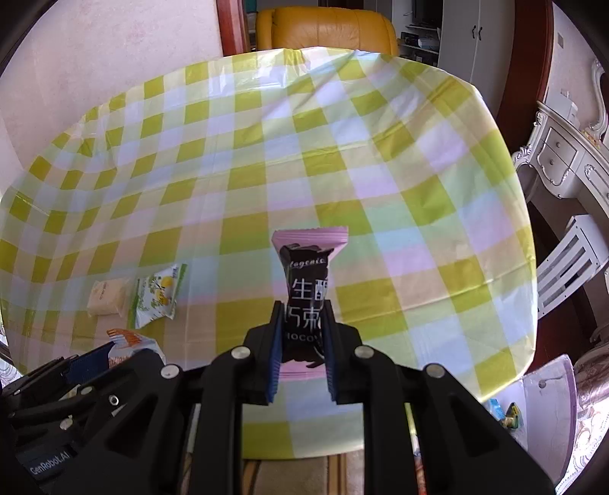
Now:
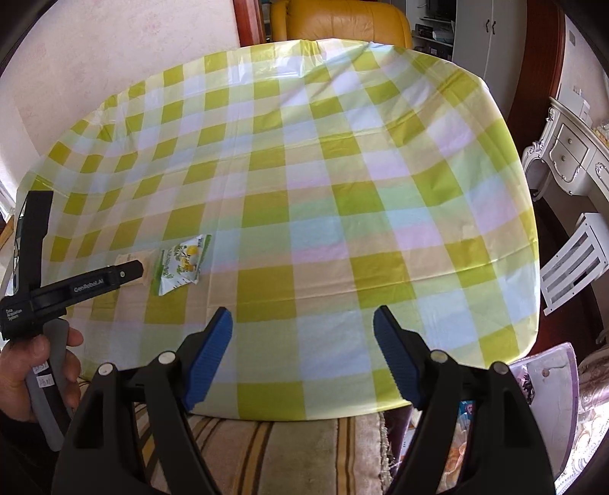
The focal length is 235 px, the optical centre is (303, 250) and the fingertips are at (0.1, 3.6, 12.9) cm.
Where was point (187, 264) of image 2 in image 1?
[161, 297]
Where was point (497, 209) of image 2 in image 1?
[492, 226]
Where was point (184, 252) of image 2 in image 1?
[158, 284]
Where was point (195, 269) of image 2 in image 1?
[170, 303]
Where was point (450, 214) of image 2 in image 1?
[442, 233]
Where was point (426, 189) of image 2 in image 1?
[416, 207]
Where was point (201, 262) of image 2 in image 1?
[176, 294]
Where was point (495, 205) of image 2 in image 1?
[490, 221]
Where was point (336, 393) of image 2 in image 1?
[326, 432]
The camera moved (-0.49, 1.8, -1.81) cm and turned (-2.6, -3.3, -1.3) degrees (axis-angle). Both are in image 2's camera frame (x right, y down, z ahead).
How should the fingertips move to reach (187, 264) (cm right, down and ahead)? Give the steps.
Same point in image 1: (161, 297)
Lens distortion: too large to triangulate
Depth ~ 21.0 cm
Right of the camera ~ -11.4 cm
Down from the camera ~ 1.3 cm
From the fingertips = (right, down, depth) - fingertips = (-11.4, 1.3, 21.0) - (0.1, 3.6, 12.9) = (-11.5, -2.3, 8.1) cm
Would closing now pinch that exact spot? no
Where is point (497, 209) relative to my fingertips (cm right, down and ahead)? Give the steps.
Same point in image 1: (492, 226)
Lens distortion: too large to triangulate
Depth ~ 20.0 cm
Right of the camera ~ 22.5 cm
Down from the camera ~ -4.8 cm
From the fingertips = (right, down, depth) - fingertips = (22.5, -4.8, 20.0) - (0.1, 3.6, 12.9) = (22.4, -8.4, 7.1) cm
Would closing now pinch that exact spot? no
